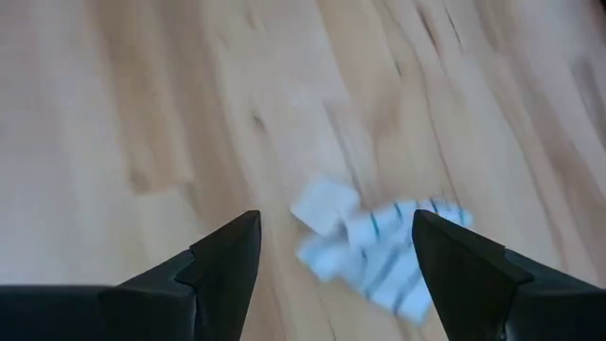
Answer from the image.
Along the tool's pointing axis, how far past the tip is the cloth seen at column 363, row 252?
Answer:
Roughly 0.092 m
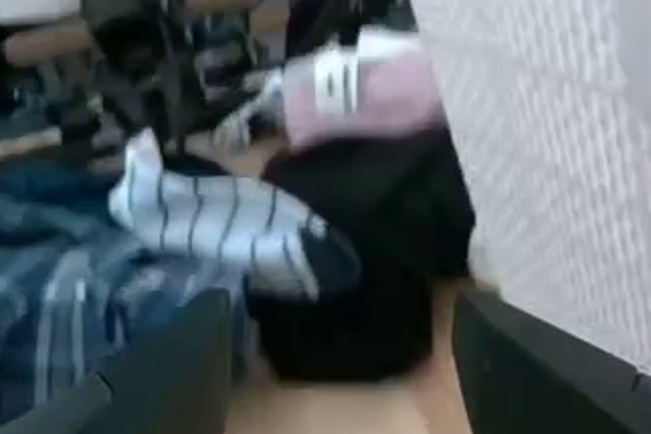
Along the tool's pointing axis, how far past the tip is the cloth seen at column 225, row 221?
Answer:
Roughly 0.243 m
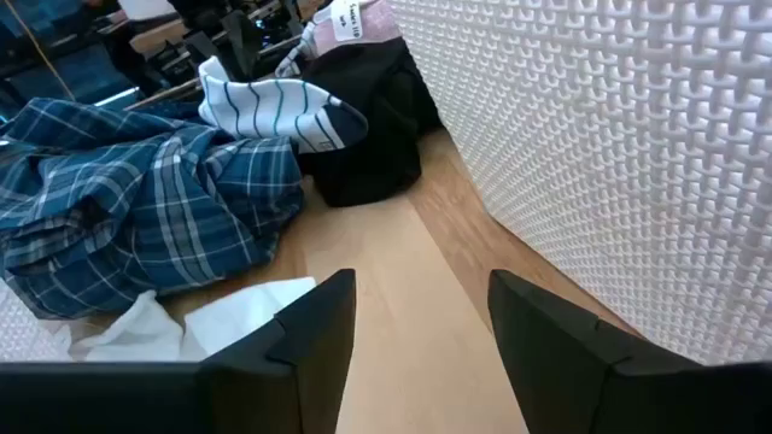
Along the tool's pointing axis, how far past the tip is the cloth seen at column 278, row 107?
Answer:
Roughly 0.237 m
